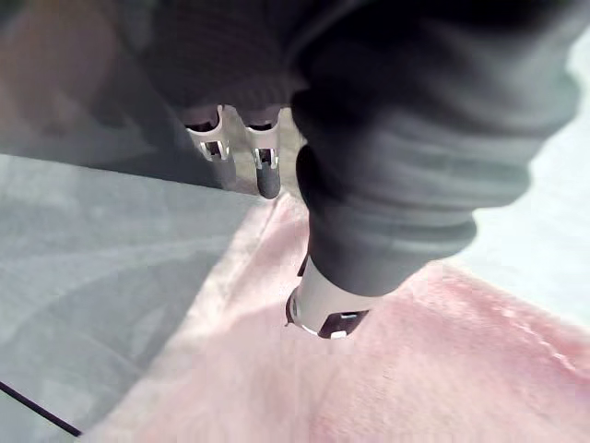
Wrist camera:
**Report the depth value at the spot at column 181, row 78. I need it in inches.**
I'd say 4 inches.

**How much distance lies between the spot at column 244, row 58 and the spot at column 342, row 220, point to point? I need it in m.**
Straight line: 0.06 meters.

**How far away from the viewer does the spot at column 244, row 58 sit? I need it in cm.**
It's roughly 8 centimeters from the lens.

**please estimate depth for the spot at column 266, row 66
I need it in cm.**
I'd estimate 8 centimeters.

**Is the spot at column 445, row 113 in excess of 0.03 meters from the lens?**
Yes

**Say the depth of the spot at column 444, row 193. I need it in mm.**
About 61 millimeters.

